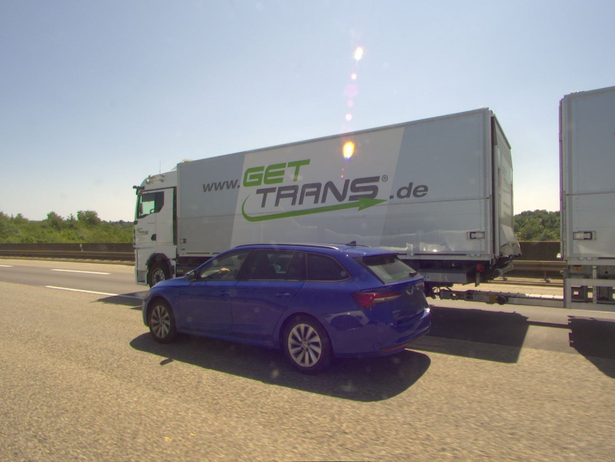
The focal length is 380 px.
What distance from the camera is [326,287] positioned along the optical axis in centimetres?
421

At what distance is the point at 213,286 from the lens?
16.9 ft

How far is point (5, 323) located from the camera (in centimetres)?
746

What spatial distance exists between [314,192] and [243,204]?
212cm

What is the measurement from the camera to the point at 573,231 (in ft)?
17.9

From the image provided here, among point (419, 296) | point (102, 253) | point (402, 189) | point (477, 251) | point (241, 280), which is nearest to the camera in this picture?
point (419, 296)

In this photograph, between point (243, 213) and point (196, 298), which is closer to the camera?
point (196, 298)

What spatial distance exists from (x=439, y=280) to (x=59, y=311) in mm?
8116

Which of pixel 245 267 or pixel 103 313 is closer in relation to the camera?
pixel 245 267

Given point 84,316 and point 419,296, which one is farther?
point 84,316

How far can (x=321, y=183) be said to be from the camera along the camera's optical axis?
8.07m

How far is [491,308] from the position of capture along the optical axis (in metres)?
8.26

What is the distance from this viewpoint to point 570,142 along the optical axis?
18.2 feet

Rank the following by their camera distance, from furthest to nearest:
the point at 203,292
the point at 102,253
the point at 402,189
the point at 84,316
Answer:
the point at 102,253
the point at 84,316
the point at 402,189
the point at 203,292

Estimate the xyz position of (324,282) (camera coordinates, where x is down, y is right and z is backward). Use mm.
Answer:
(553, 189, -4223)

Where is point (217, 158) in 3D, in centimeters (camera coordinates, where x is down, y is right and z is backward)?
(-178, -229, -986)

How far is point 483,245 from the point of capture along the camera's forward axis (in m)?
6.22

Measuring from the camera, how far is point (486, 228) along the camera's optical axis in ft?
20.2

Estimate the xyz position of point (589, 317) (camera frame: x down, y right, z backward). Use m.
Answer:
(1.65, 5.66, -7.20)

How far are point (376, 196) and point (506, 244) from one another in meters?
2.47

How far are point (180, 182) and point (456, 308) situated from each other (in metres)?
7.90

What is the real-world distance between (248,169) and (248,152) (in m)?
0.39

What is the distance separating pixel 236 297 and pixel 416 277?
2.26 m
